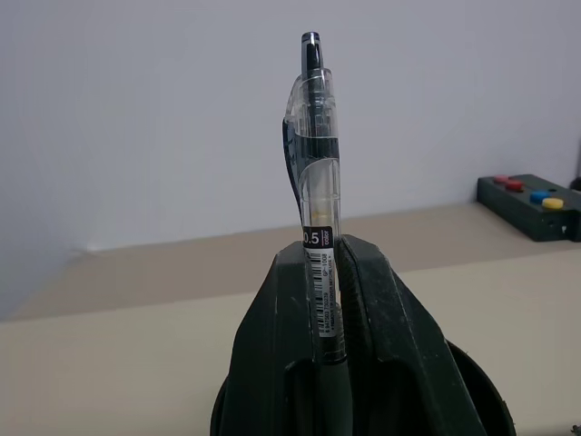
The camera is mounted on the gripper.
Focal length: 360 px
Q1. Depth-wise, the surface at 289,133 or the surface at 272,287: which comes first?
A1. surface at 272,287

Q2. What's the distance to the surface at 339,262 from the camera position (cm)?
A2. 9.0

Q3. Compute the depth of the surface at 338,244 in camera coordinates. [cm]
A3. 9.3

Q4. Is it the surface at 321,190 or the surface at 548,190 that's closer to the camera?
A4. surface at 321,190

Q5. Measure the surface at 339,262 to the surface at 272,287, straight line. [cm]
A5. 2.4

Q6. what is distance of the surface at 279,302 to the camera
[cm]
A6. 6.8

